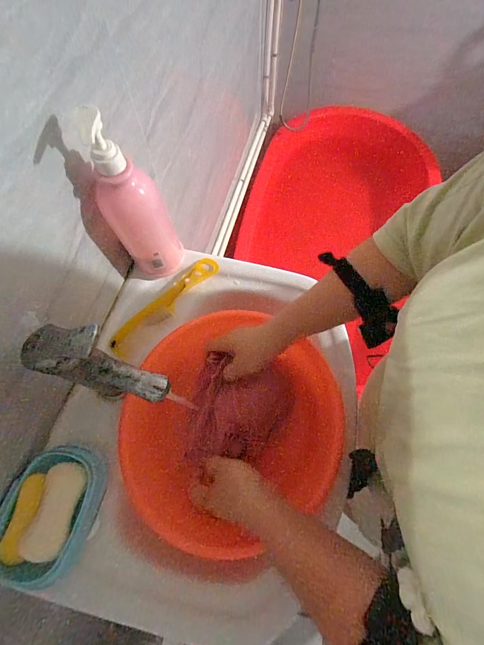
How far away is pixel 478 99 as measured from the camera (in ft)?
4.04

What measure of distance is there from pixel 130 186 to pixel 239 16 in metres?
1.00

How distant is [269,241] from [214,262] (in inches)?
33.56

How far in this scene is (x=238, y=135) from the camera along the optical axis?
128.0 cm

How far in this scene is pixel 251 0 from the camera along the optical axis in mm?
920

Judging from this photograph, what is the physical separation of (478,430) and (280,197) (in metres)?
1.34

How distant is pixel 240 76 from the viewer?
1.14 metres

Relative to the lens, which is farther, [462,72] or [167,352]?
[462,72]

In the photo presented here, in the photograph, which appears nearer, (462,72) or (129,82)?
(129,82)

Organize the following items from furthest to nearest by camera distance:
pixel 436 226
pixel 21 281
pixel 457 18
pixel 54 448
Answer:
pixel 457 18
pixel 54 448
pixel 21 281
pixel 436 226

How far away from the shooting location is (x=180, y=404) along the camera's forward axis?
46.0cm

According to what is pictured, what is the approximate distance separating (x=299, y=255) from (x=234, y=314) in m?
0.98

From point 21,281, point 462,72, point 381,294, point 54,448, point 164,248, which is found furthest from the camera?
point 462,72

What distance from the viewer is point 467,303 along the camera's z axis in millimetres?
215

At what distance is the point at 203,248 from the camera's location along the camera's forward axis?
1.16 metres

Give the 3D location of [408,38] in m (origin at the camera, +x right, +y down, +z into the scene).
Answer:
(0.655, -1.117, 1.121)

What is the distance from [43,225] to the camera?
0.35m

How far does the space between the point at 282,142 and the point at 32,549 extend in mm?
1522

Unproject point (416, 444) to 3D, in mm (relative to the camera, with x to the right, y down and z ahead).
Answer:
(129, 88, 245)

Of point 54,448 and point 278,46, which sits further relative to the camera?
point 278,46

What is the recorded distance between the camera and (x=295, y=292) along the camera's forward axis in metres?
0.54

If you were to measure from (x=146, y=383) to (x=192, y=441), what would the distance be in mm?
115

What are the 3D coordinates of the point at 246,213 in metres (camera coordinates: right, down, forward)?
(0.022, -0.455, 1.304)
